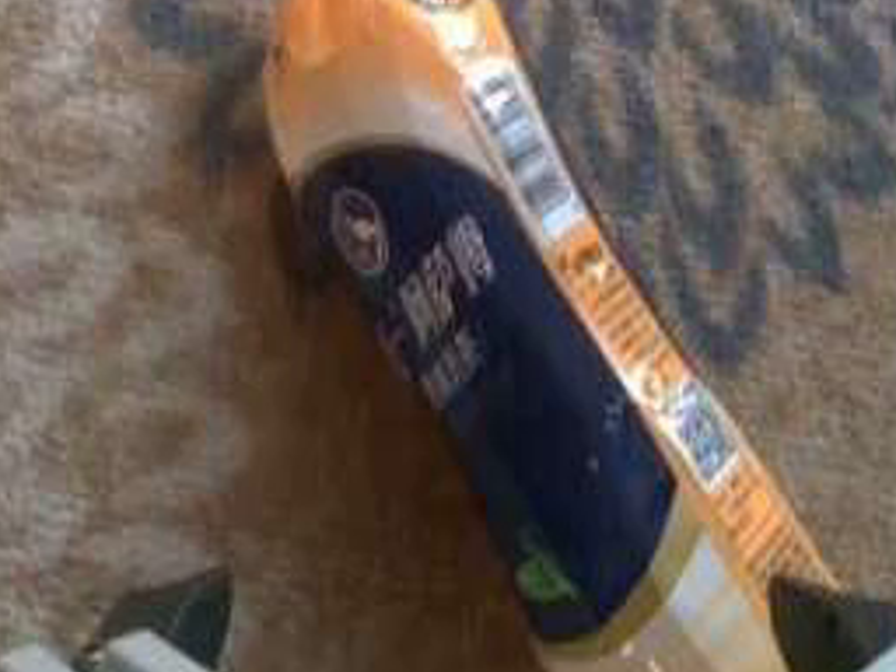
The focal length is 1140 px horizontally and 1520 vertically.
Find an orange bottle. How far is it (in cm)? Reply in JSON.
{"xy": [523, 386], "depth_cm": 25.8}
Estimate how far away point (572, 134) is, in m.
0.328
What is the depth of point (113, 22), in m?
0.315
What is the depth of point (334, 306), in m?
0.306
